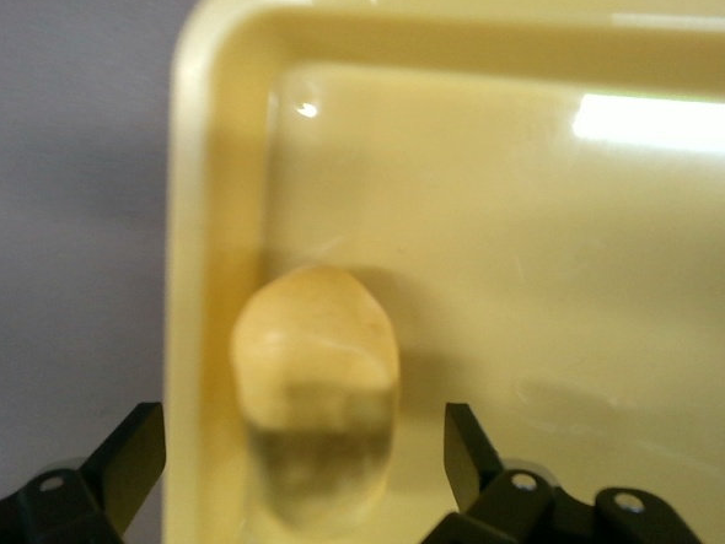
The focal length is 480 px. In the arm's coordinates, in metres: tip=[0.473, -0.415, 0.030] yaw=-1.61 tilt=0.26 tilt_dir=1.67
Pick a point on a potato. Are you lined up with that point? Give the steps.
Potato: pixel (317, 377)
Spot straight below the gripper: (312, 424)
Gap right in the picture ≈ 0.003 m
Gap up in the picture ≈ 0.019 m
Picture right, in the arm's axes = (cos(yaw), sin(yaw)) = (cos(-1.61), sin(-1.61)) = (-0.039, -0.999)
Picture up, in the arm's axes = (-sin(yaw), cos(yaw)) = (0.999, -0.039)
Move = gap right × picture right + gap up × picture up = 0.003 × (-0.039, -0.999) + 0.019 × (0.999, -0.039) = (0.019, -0.004) m
Target = tip + move = (0.473, -0.415) + (0.019, -0.004) = (0.492, -0.419) m
Distance to move = √(0.019² + (-0.004)²) = 0.019 m
Lined up (within 0.02 m)? 0.019 < 0.02, so yes
